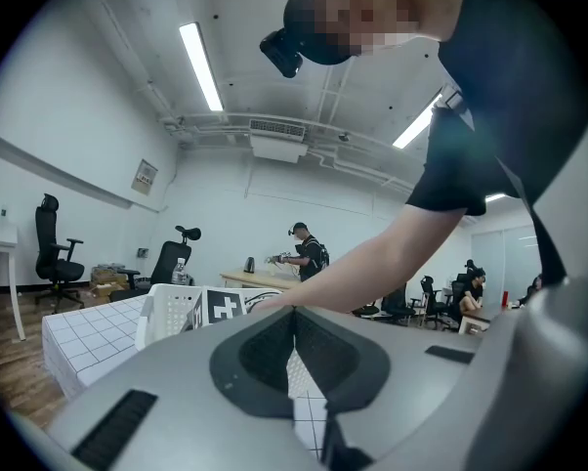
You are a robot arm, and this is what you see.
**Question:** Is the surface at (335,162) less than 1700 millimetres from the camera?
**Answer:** no

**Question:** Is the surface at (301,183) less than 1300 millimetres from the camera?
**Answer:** no

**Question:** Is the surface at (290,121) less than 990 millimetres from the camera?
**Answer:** no

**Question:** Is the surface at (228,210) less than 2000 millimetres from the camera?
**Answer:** no

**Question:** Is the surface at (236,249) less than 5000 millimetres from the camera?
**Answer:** yes

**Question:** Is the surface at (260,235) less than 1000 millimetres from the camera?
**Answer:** no

